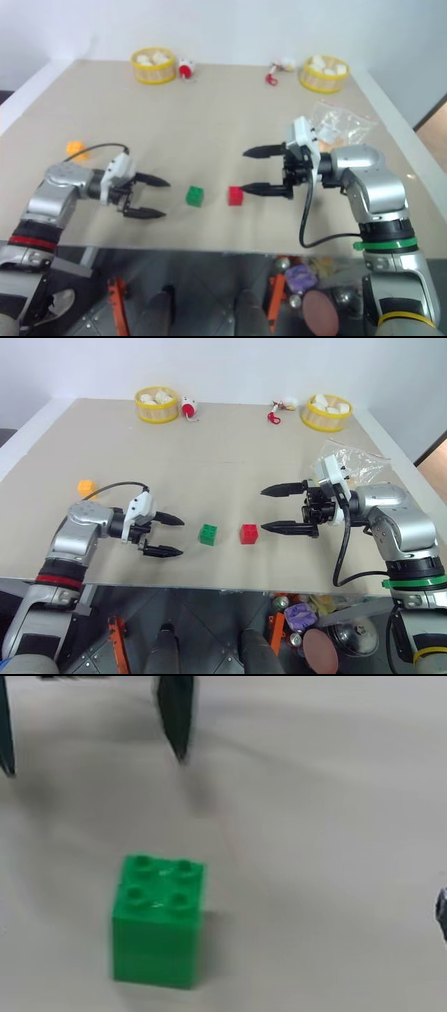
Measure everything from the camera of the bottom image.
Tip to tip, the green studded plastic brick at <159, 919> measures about 46 mm.
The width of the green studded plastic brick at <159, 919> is 30 mm.
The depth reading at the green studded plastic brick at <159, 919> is 214 mm.
